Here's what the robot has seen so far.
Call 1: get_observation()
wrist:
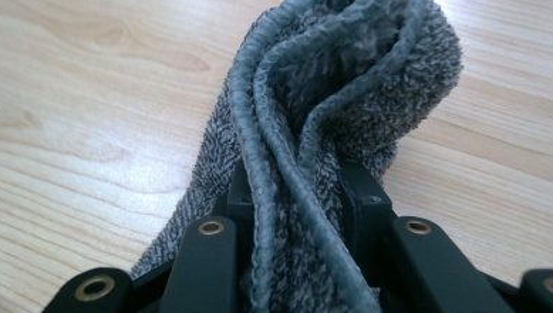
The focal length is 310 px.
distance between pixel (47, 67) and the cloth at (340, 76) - 152 millimeters
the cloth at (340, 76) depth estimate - 83 millimeters
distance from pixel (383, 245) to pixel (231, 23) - 146 millimeters
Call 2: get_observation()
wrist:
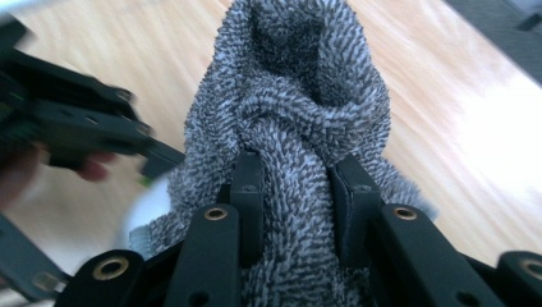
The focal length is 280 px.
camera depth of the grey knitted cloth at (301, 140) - 87 millimeters
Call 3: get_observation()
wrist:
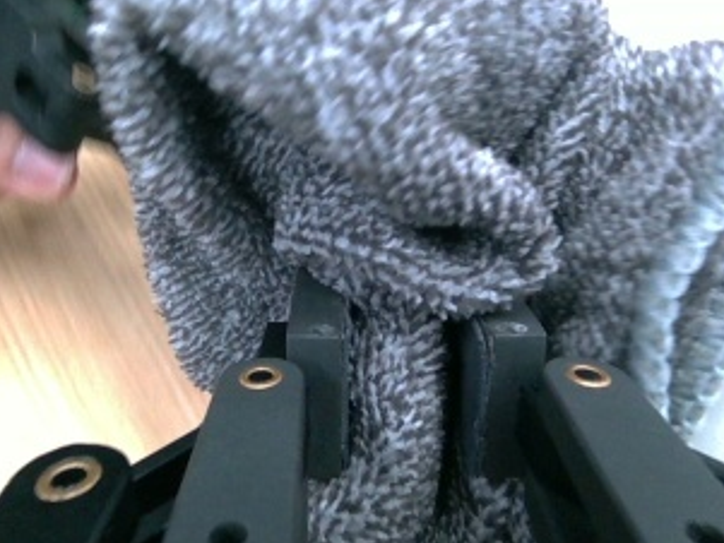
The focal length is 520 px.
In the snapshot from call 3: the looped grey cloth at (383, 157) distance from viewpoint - 73 millimeters
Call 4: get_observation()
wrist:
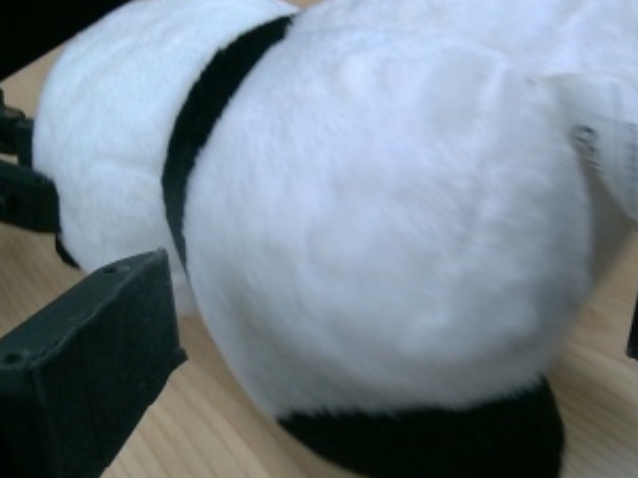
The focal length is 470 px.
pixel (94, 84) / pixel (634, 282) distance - 211 millimeters
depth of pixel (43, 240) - 294 millimeters
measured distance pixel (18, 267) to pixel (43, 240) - 20 millimeters
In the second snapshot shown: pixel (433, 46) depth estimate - 272 millimeters
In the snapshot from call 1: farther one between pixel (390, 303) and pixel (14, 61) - pixel (14, 61)
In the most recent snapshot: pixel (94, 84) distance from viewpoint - 168 millimeters
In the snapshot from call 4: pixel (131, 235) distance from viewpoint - 162 millimeters
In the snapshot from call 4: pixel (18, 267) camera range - 285 millimeters
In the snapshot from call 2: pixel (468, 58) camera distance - 269 millimeters
